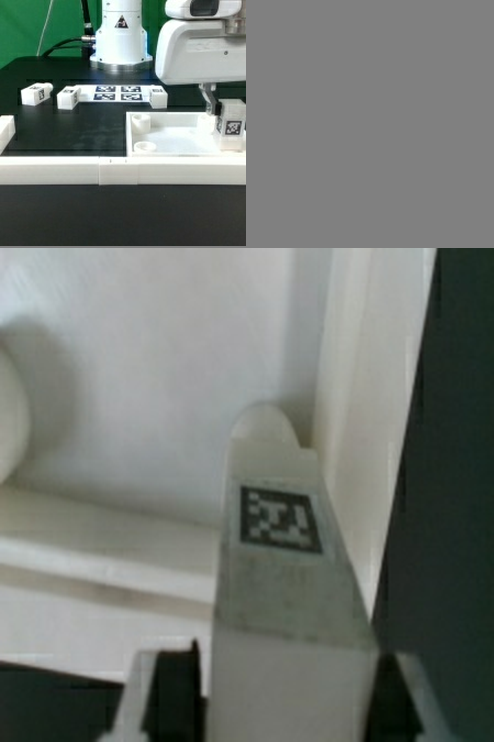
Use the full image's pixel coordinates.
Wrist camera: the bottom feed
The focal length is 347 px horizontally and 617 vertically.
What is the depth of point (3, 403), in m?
0.127
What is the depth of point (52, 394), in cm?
13.9
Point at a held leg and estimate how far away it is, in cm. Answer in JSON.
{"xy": [283, 579], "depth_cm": 7.2}
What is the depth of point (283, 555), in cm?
7.8
